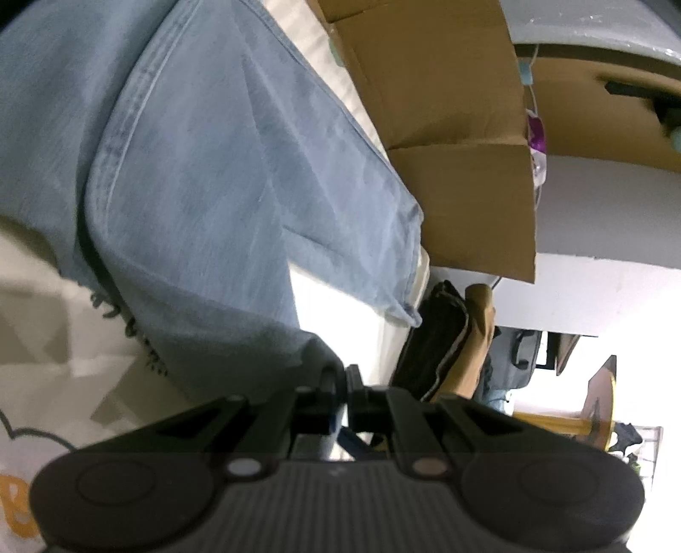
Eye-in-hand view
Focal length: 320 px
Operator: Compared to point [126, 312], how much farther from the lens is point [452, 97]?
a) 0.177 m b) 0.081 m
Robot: a)
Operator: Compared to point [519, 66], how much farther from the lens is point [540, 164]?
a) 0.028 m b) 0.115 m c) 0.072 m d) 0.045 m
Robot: c)
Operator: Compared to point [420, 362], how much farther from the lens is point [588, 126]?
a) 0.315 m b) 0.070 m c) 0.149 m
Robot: b)
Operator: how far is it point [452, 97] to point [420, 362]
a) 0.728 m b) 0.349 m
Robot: b)
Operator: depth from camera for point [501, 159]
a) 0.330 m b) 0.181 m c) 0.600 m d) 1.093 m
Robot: a)
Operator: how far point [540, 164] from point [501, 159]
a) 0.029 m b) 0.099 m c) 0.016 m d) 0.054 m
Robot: b)
